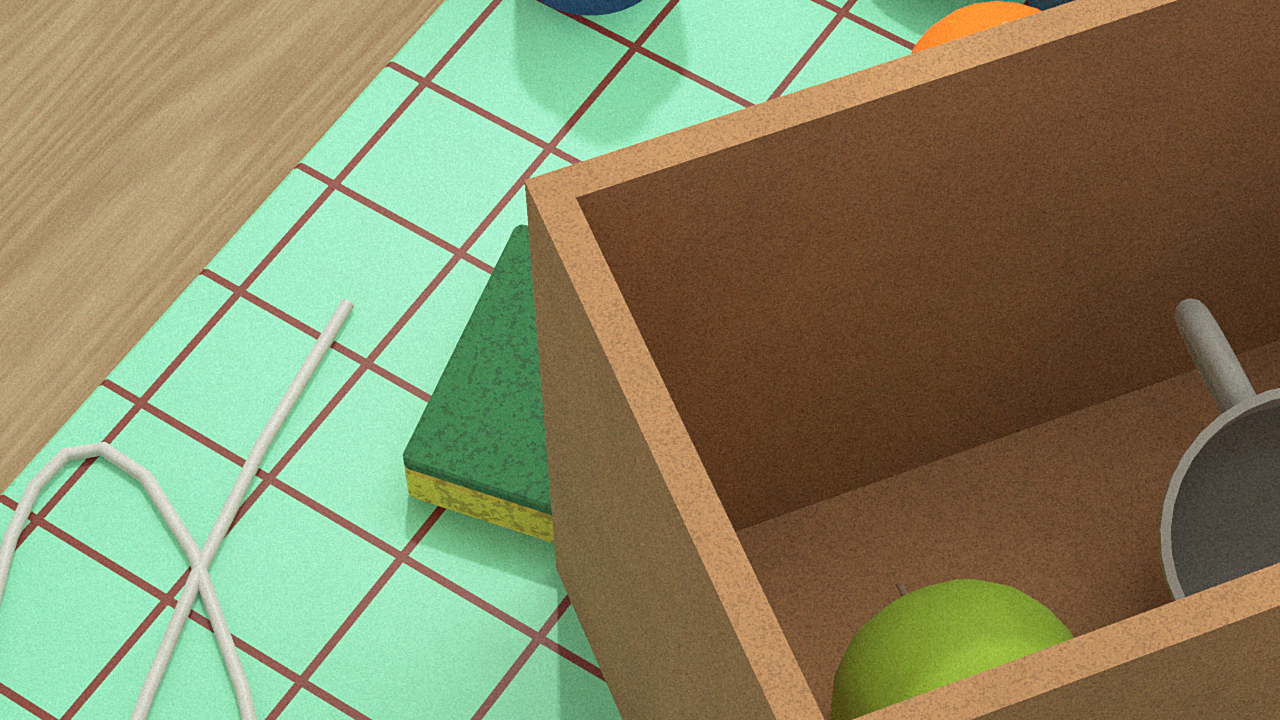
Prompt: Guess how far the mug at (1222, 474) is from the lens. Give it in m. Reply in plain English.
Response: That's 1.027m.

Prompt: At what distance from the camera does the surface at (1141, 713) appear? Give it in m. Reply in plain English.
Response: The surface at (1141, 713) sits about 0.842m away.

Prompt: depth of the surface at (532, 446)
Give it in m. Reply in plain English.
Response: Roughly 1.078m.

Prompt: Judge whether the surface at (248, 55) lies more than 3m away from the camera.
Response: no

